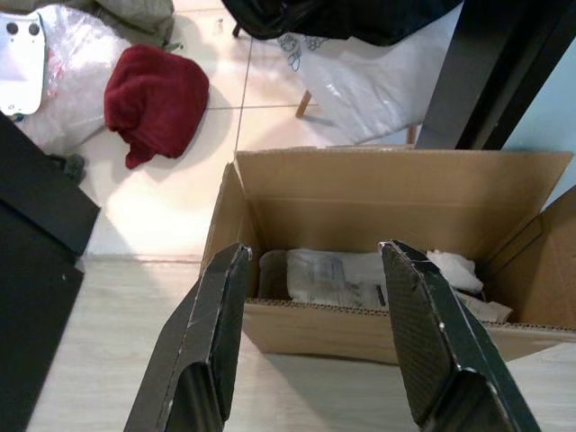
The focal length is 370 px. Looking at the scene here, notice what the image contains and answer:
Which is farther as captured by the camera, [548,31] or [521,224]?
[521,224]

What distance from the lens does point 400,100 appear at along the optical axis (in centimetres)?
69.7

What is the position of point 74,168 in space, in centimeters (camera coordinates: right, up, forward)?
(-58.7, 11.8, 98.4)

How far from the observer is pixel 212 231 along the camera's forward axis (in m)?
0.413

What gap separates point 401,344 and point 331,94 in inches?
28.44

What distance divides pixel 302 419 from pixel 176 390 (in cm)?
69.8

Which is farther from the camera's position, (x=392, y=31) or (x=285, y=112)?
(x=285, y=112)

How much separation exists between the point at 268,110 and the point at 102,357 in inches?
30.33

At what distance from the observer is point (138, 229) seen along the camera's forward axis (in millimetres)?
904

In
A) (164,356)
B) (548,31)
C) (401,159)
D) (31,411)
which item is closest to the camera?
(164,356)

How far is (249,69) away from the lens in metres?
1.202

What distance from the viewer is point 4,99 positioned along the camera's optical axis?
88.9 centimetres

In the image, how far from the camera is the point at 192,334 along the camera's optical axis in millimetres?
70

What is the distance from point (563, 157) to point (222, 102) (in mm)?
927

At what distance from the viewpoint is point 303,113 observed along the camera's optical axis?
3.487 feet

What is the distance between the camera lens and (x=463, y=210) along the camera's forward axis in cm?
51.5

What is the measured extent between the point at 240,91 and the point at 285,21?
58.9 cm

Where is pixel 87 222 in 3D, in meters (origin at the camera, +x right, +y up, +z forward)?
(-0.497, -0.025, 0.889)

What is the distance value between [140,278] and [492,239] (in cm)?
72.1

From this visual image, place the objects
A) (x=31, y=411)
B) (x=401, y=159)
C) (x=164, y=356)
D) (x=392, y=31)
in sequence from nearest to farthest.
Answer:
(x=164, y=356), (x=401, y=159), (x=392, y=31), (x=31, y=411)

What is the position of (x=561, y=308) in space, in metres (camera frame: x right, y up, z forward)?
(0.328, -0.117, 0.442)

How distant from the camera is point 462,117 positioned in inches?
19.16

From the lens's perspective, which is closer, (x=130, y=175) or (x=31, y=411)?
(x=31, y=411)
